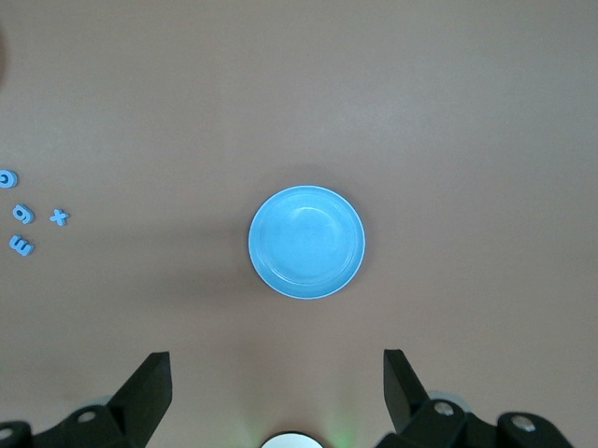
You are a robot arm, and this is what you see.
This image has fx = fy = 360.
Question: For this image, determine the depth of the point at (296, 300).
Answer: Around 65.6 cm.

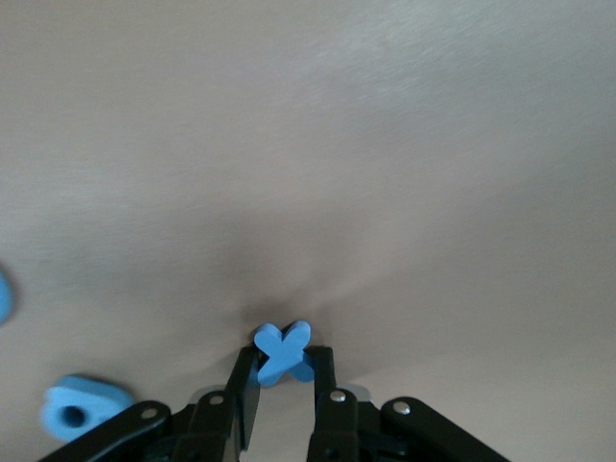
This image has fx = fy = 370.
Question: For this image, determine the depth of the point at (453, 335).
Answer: Around 16.1 cm.

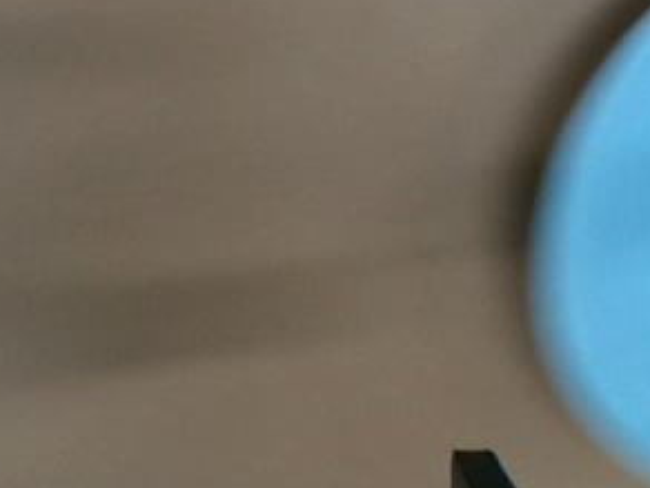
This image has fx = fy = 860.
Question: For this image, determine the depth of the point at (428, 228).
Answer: Around 27.6 cm.

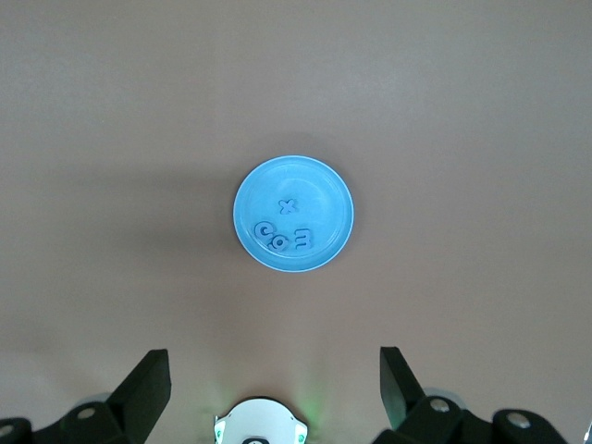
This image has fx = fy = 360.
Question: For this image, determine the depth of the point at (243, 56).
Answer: Around 54.5 cm.

